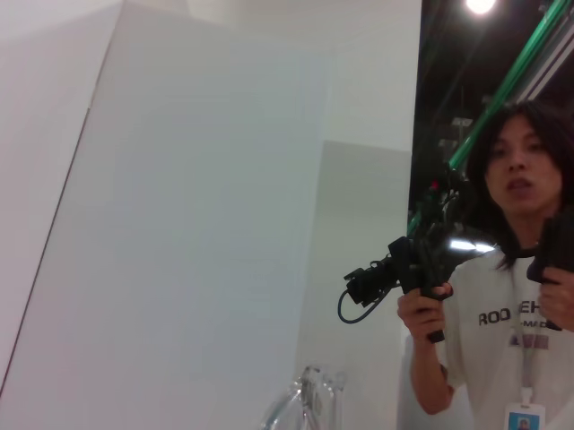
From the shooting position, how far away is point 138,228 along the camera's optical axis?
2.758ft

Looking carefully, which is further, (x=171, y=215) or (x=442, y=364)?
(x=442, y=364)

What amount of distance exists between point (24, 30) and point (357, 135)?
1508 mm

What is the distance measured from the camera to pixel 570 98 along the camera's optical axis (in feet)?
14.199

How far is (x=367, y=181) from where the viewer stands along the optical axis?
199.4cm

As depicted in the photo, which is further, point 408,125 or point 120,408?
point 408,125

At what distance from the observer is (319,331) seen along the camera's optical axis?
5.994ft

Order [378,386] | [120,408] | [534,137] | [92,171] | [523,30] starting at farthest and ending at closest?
[523,30], [378,386], [534,137], [92,171], [120,408]

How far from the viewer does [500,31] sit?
450.3cm

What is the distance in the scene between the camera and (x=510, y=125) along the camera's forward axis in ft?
3.700

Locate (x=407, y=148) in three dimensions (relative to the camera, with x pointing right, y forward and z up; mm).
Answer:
(475, 2056, 260)

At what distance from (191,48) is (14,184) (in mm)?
417

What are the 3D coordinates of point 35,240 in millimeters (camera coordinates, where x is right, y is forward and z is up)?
(-356, 800, -34)

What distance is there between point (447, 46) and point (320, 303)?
3642mm

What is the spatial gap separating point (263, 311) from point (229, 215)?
16.2 centimetres

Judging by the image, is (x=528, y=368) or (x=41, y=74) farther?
(x=528, y=368)

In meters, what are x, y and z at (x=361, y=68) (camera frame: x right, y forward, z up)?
(0.321, 2.183, 0.594)

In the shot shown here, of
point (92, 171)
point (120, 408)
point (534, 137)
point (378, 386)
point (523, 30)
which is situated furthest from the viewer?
point (523, 30)

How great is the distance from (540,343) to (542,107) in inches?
18.27

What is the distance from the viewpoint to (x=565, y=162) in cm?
107.3

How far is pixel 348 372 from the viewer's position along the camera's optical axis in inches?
70.59

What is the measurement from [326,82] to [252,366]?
19.93 inches

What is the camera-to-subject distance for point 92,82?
937 millimetres
